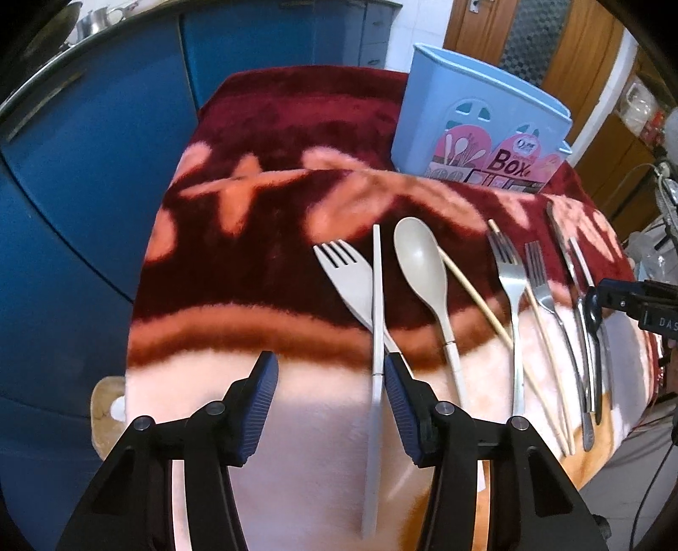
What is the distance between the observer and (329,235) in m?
0.160

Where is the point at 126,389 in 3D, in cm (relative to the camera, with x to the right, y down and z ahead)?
(-12.2, 5.9, 11.0)

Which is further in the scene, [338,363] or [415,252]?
[415,252]

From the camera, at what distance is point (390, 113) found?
0.802 ft

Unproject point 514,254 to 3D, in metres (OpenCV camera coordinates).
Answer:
(0.127, -0.025, 0.151)

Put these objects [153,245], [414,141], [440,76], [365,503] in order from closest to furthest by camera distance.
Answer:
1. [365,503]
2. [440,76]
3. [153,245]
4. [414,141]

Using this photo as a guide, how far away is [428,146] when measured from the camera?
17.5cm

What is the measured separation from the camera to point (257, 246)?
0.506 ft

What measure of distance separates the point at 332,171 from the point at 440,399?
171 millimetres

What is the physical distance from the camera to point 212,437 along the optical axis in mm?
62

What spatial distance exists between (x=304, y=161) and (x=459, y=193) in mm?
138

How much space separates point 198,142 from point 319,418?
261mm

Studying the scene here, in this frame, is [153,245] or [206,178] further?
[206,178]

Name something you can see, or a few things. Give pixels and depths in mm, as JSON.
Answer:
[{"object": "white chopstick", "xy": [377, 305], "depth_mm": 135}, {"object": "light blue utensil box", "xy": [478, 127], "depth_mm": 147}, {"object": "beige plastic fork", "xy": [344, 274], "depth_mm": 143}, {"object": "beige spoon", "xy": [423, 263], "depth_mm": 147}]

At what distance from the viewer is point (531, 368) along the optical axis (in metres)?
0.129

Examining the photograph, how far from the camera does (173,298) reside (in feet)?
0.448

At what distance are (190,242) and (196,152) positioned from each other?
11.6 centimetres

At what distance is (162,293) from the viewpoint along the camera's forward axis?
0.137m
